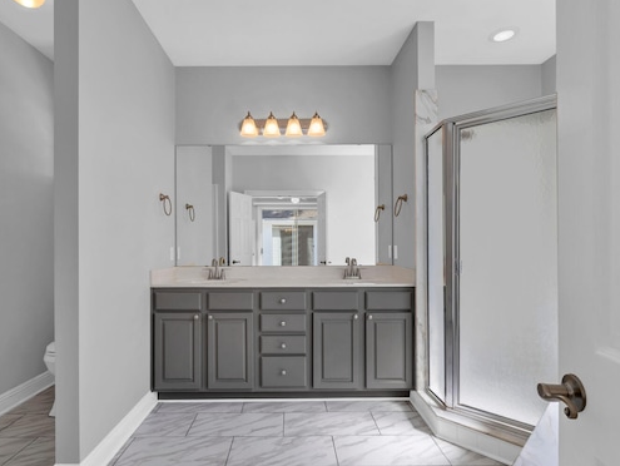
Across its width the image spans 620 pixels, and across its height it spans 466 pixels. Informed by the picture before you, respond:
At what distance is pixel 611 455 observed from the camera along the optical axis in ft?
2.25

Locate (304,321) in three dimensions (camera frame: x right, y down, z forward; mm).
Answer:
(-39, 655, 3391)

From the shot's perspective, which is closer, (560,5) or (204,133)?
(560,5)

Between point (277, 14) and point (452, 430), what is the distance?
280 centimetres

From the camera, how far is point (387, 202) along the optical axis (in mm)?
3765

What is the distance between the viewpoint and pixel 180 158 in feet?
12.6

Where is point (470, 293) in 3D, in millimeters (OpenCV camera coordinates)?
(935, 357, 2702)

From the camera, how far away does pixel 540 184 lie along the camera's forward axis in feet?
7.82

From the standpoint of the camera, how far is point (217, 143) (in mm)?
3874

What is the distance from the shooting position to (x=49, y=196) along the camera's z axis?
3.66 metres

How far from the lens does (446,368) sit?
9.35ft

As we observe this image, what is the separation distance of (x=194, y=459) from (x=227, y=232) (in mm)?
1839

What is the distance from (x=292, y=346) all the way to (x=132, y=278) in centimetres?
124

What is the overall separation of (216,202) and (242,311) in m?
0.98

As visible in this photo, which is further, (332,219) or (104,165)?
(332,219)

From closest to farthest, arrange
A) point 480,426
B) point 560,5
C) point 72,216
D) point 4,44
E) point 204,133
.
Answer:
1. point 560,5
2. point 72,216
3. point 480,426
4. point 4,44
5. point 204,133

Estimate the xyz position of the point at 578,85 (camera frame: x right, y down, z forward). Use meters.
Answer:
(0.45, -0.25, 0.79)

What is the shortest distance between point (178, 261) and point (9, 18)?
6.69ft

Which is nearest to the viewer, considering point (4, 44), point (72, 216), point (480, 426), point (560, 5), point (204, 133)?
point (560, 5)

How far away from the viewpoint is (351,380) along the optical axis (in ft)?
11.0

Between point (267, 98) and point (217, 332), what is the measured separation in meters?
1.95

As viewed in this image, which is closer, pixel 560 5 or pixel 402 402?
pixel 560 5

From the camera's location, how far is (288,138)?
3.88 m
